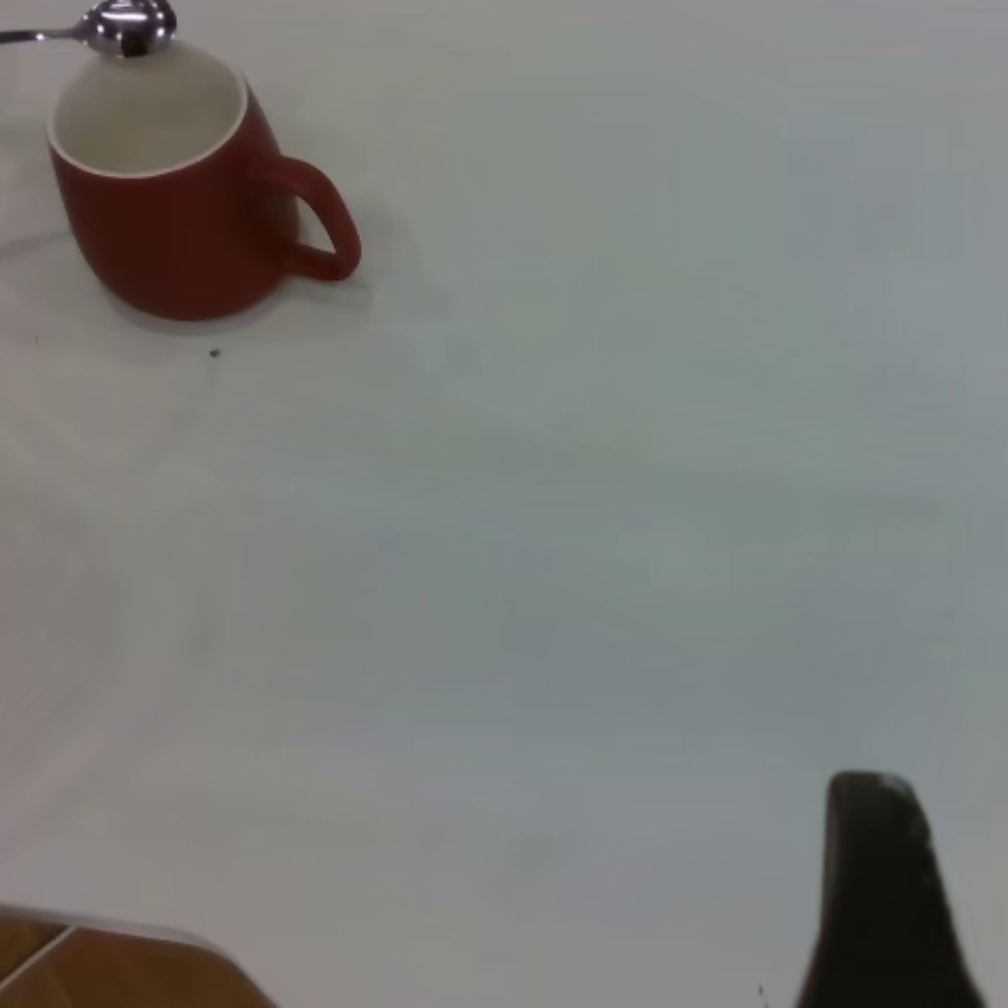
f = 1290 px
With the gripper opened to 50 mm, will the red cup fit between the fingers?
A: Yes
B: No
B
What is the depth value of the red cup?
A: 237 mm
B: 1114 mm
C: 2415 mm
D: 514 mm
D
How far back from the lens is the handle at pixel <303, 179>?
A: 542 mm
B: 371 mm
A
